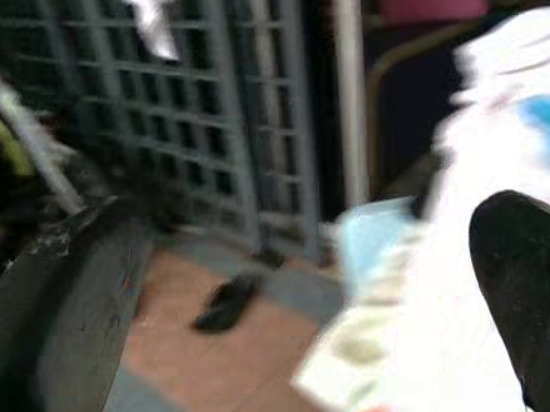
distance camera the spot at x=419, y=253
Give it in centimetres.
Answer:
33.0 cm
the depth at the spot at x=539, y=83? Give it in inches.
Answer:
12.5 in
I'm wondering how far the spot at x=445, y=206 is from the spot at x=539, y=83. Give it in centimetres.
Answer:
9.8 cm
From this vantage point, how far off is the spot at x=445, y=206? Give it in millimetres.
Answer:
323 mm
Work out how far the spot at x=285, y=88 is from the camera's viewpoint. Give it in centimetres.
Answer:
120.5 cm
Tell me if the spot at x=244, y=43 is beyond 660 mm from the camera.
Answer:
yes
